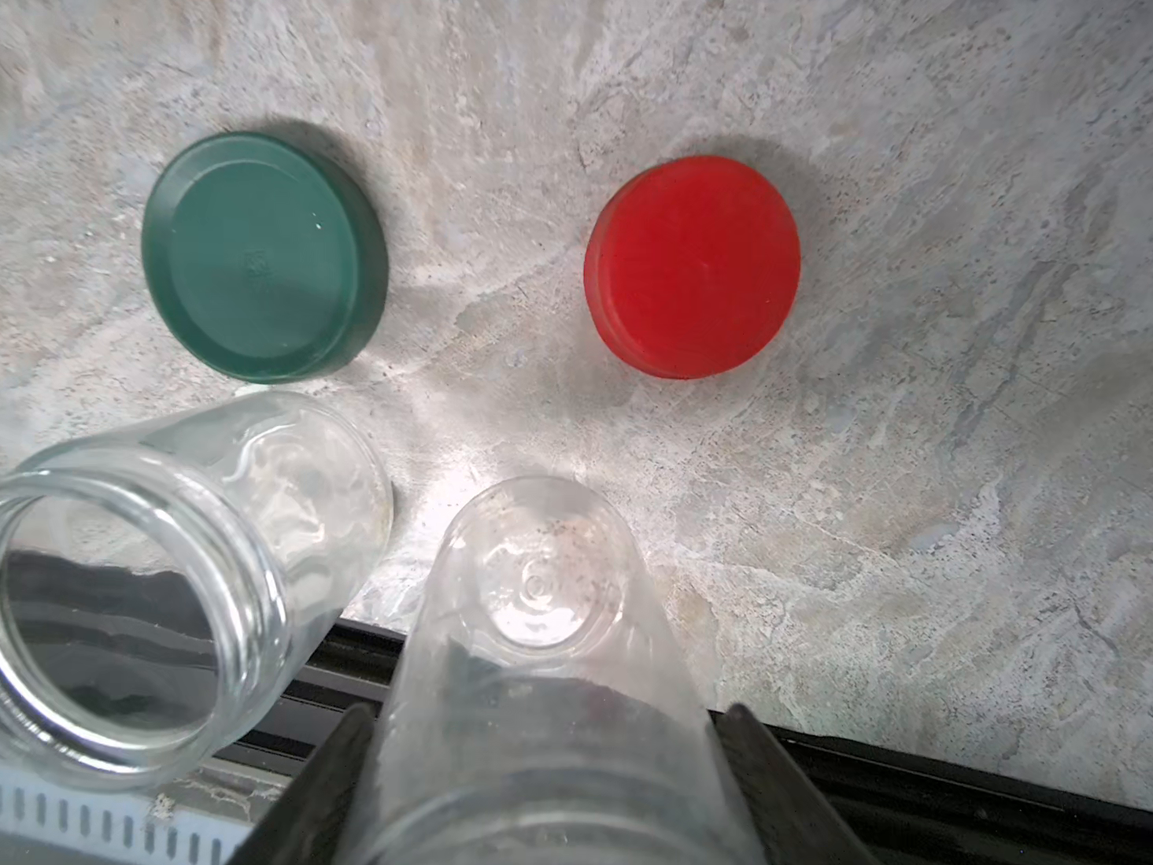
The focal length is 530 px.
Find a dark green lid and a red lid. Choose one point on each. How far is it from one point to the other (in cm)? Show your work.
Dark green lid: pixel (266, 262), depth ≈ 18.9 cm
Red lid: pixel (691, 265), depth ≈ 17.1 cm
Gap in the image plane ≈ 14.7 cm
Depth gap = 18.9 - 17.1 = 1.8 cm
Total distance = sqrt(gap in the image plane^2 + depth gap^2) = sqrt(14.7^2 + 1.8^2) = 14.8 cm
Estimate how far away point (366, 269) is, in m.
0.190
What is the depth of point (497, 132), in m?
0.191
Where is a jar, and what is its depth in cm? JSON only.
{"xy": [192, 547], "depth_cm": 12.2}
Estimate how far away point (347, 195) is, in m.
0.185
